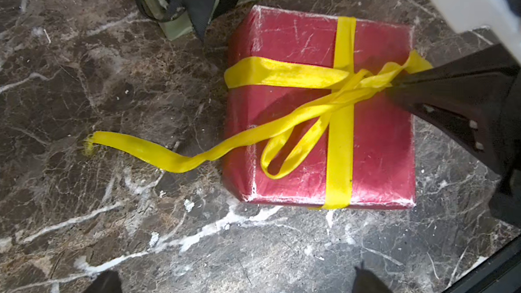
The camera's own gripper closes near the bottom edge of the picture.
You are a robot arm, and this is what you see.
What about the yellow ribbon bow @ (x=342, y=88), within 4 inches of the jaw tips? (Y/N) N.
